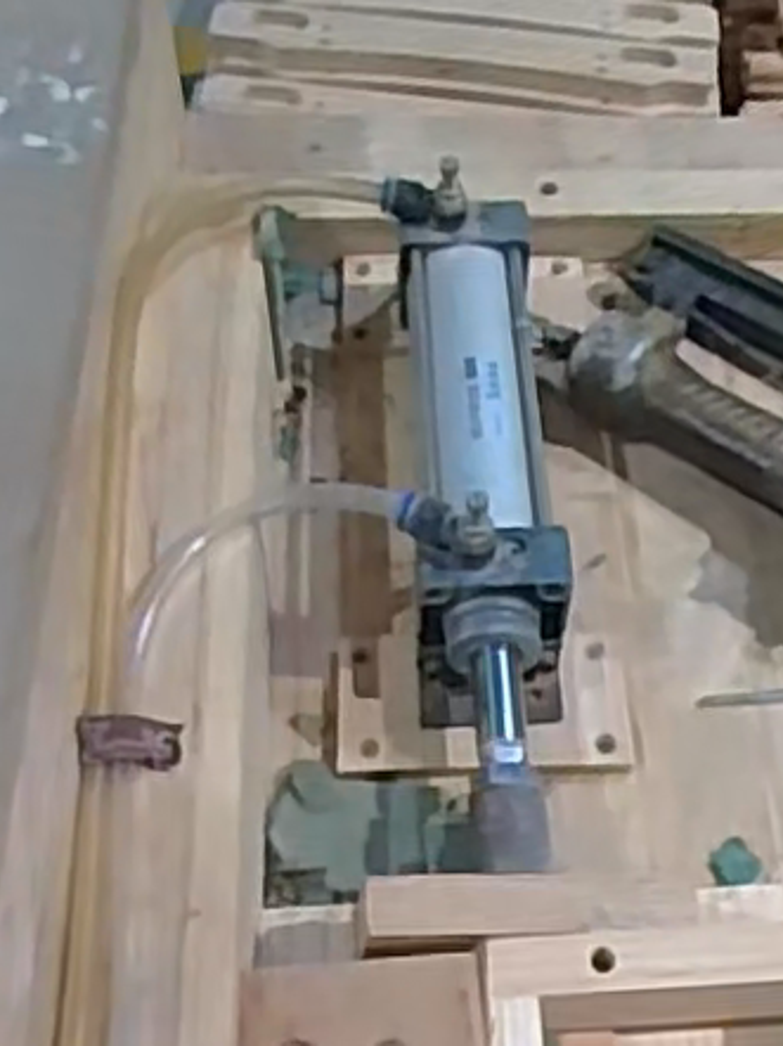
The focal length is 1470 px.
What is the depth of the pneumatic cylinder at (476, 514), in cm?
62.1
